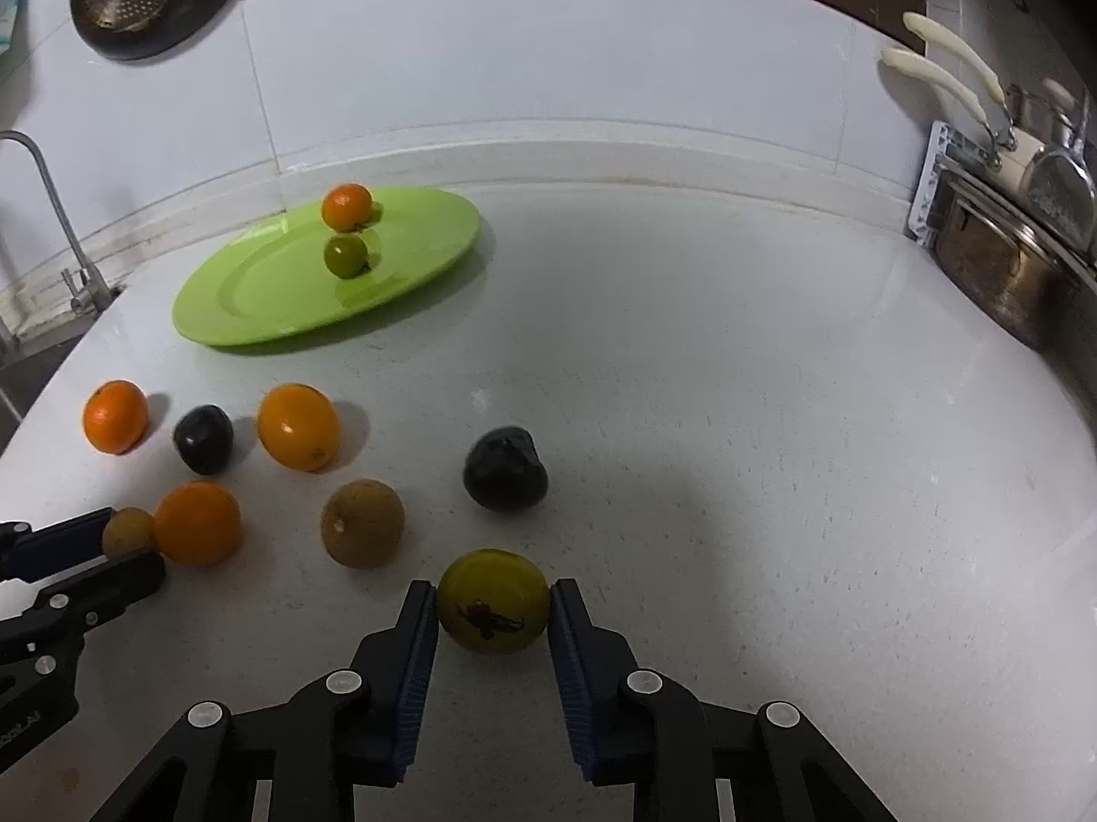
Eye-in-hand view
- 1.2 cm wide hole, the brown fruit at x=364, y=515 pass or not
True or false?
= false
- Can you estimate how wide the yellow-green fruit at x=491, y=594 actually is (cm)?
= 2.8
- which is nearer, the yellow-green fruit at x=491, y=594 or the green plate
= yellow-green fruit
